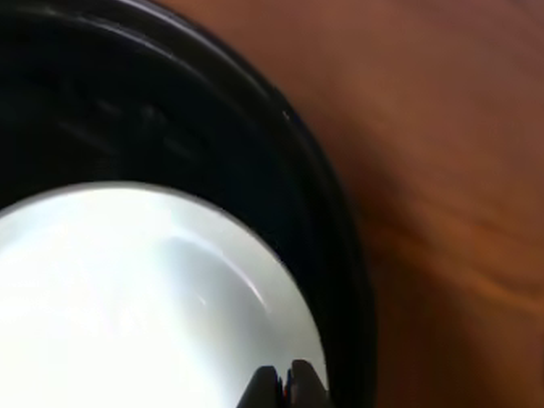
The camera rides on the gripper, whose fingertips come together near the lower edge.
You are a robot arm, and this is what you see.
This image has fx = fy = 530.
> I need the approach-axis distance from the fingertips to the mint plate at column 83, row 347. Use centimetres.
About 12.0 centimetres.
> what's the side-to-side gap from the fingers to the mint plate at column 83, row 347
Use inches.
Left by 3.4 inches.
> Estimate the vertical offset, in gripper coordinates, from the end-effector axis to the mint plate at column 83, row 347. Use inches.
Down by 3.3 inches.
